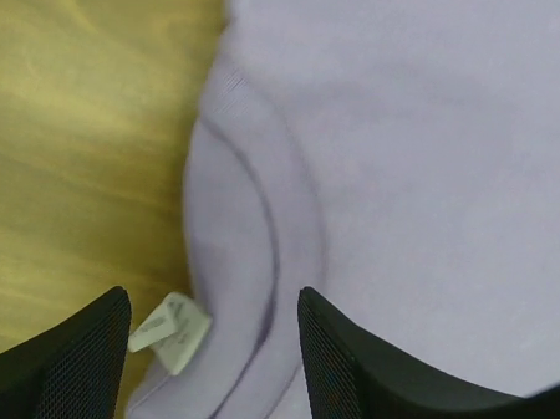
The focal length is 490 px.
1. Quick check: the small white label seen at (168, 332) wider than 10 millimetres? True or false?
true
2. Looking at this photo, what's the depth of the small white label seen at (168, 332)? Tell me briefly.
The camera is separated from the small white label seen at (168, 332) by 190 millimetres.
